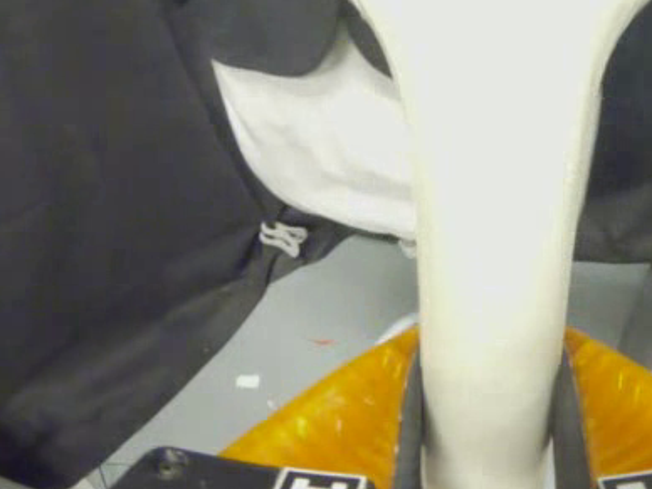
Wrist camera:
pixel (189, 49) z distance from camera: 108 cm
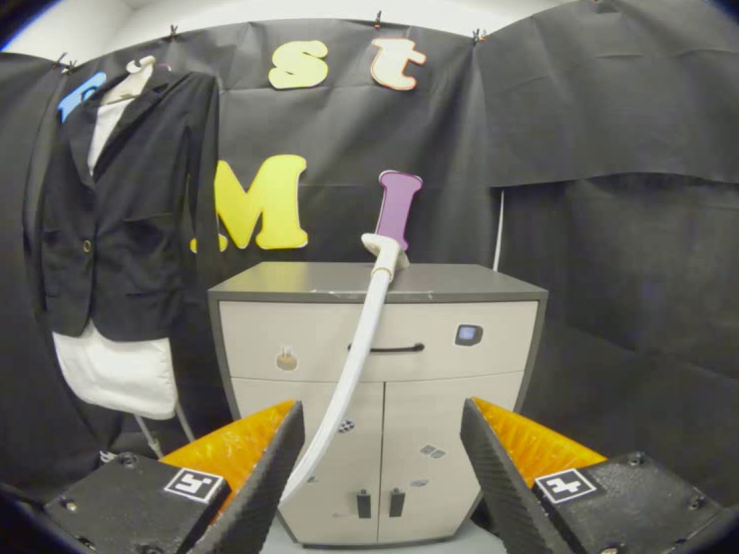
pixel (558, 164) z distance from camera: 65 cm
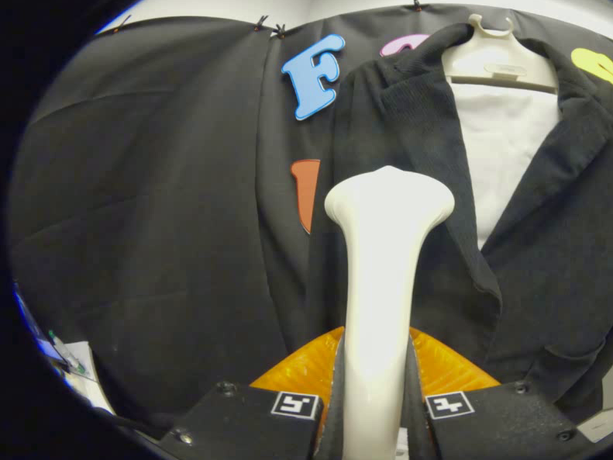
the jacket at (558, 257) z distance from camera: 13 cm
